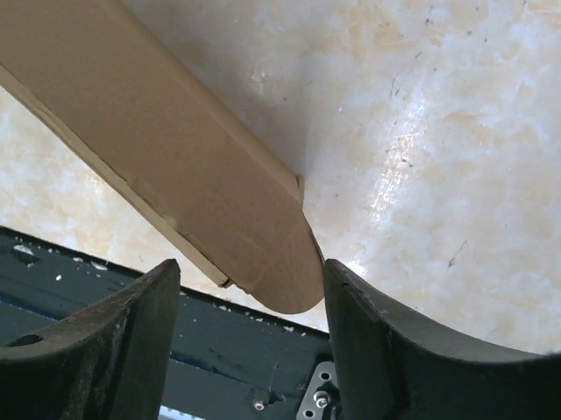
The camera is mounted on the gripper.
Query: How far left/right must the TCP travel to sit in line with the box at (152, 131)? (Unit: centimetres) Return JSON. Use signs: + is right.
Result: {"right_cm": -3.7}
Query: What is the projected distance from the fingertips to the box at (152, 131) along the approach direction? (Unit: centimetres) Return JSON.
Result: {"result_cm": 3.6}
